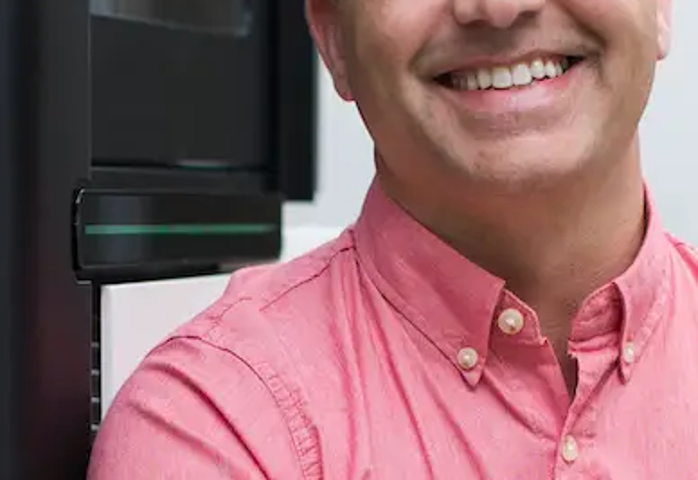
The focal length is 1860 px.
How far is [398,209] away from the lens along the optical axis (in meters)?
1.18

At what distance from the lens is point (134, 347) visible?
1.28 m

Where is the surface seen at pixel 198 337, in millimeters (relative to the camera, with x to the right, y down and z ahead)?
(-92, 59, 1144)

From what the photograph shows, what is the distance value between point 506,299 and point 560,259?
1.9 inches

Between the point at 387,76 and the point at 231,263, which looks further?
the point at 231,263

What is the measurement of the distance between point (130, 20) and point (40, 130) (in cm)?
24

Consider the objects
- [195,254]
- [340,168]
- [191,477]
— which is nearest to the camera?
[191,477]

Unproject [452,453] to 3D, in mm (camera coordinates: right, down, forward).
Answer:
(62, 128, 1127)

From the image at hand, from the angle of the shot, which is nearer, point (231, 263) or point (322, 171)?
point (231, 263)

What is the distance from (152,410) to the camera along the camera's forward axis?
1.10m

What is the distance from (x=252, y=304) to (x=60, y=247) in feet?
0.41

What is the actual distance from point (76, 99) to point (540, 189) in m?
0.29

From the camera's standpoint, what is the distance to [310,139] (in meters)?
1.58

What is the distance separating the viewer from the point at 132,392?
1.13m

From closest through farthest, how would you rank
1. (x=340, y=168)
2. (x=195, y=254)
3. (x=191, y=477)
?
(x=191, y=477) → (x=195, y=254) → (x=340, y=168)

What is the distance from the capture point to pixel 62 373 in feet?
3.77

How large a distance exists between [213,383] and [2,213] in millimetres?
160

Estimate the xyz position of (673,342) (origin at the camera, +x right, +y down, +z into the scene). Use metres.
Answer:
(0.21, 0.07, 1.20)

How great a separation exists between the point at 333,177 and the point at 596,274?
1.49 m

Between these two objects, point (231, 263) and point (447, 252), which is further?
point (231, 263)

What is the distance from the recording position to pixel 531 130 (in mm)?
1099

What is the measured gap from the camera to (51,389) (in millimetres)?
1135

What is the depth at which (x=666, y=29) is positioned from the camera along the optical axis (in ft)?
4.08
